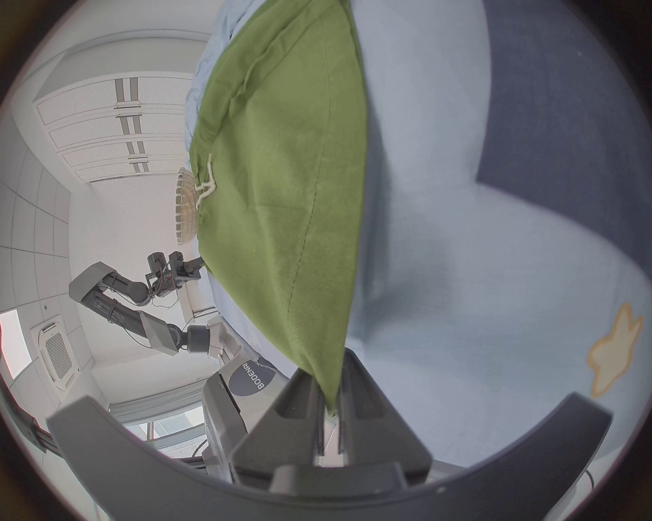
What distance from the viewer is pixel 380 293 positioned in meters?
0.083

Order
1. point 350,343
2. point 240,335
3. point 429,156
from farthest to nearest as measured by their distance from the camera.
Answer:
point 240,335, point 350,343, point 429,156

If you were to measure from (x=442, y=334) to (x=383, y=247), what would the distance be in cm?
4.6

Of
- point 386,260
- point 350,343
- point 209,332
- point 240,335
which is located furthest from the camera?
point 209,332

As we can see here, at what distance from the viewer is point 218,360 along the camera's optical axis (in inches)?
15.52

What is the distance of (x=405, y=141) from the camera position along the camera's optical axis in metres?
0.060

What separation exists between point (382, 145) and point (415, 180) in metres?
0.023

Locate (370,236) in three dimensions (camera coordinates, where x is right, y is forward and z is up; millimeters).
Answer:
(21, 81, 12)

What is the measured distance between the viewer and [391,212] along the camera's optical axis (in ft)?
0.236

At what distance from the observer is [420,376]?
0.071m

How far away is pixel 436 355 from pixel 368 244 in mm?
60

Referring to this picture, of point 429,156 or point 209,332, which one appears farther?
point 209,332

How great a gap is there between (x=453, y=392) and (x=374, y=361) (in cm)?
4.6

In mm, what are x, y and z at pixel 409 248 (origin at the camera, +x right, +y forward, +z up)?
(35, 69, 5)

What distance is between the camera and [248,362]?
0.813ft

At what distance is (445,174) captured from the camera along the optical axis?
0.053m

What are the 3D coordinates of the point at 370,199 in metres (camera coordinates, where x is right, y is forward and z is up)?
(0.021, 0.077, 0.029)

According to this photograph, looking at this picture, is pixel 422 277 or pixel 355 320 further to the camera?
pixel 355 320

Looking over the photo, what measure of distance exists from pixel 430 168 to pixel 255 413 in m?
0.266

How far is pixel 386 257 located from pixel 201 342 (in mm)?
551

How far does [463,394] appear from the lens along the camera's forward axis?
5.5cm

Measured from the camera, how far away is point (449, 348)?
60mm
